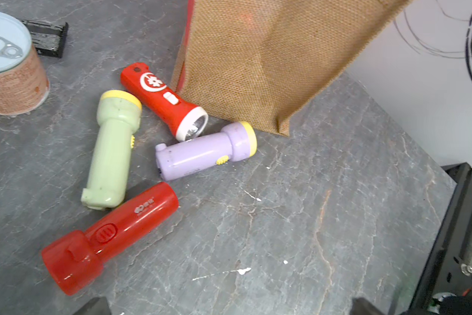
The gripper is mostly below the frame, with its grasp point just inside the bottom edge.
(1) Along the gripper's pointing direction, would the red flashlight located at (x=76, y=257) lie beyond a 2 inches advance?
Solution: Yep.
(2) Along the gripper's pointing direction, would the lilac flashlight located at (x=190, y=156) lie beyond a 5 inches advance?
Solution: Yep.
(3) how much to nudge the hand left or right for the red flashlight located at (x=76, y=257)
Give it in inches. Round it. Answer in a sentence.
Solution: The arm's lateral step to align the jaws with the red flashlight located at (x=76, y=257) is 5 inches left.
